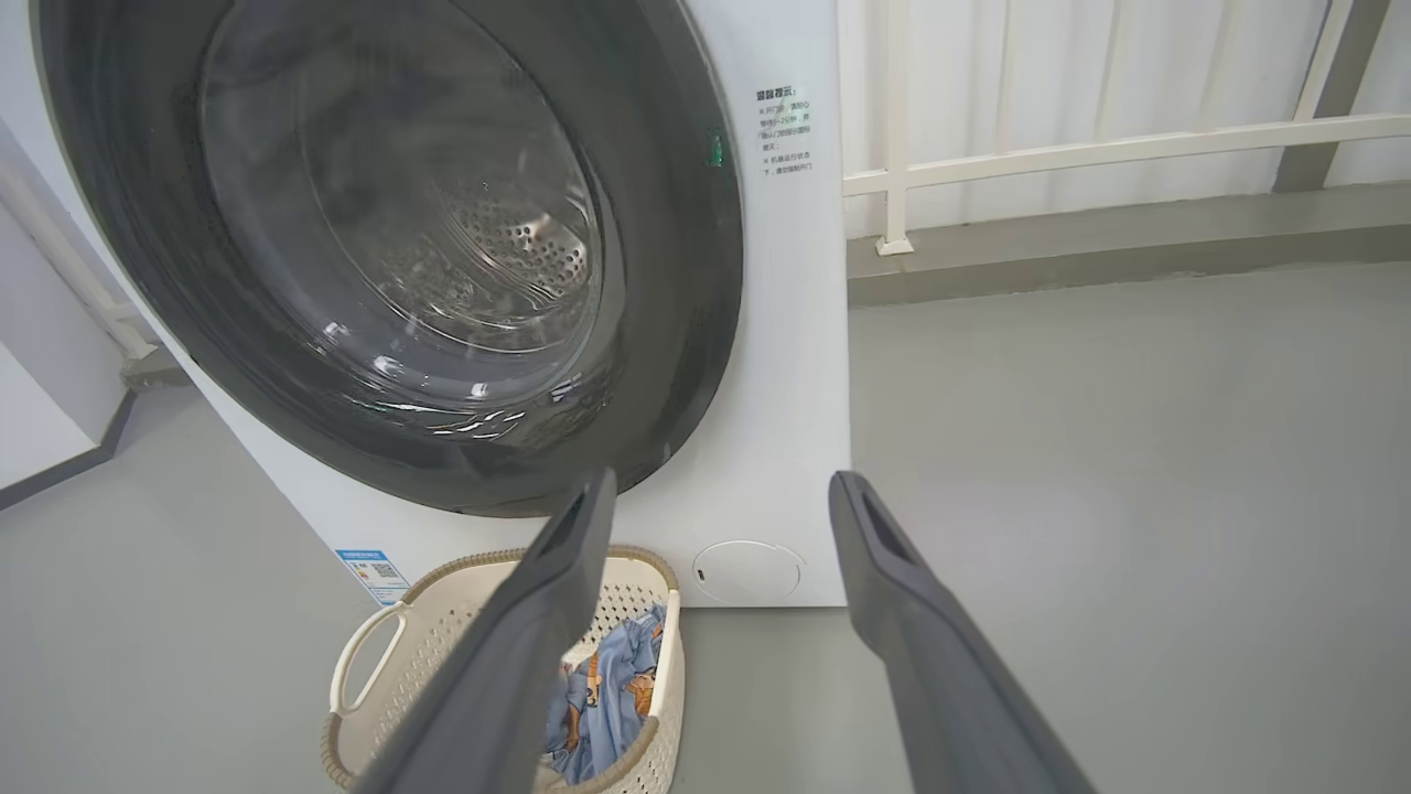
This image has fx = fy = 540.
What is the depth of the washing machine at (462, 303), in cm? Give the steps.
True span ≈ 51.2 cm
Endpoints: (136, 303), (844, 303)
Span in pixels = 844 - 136 = 708 px
Depth = focal length × true span / span in pixels = 540 × 51.2 / 708 = 39.1 cm
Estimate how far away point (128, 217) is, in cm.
35.5
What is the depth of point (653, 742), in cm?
36.2
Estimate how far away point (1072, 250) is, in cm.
104.3
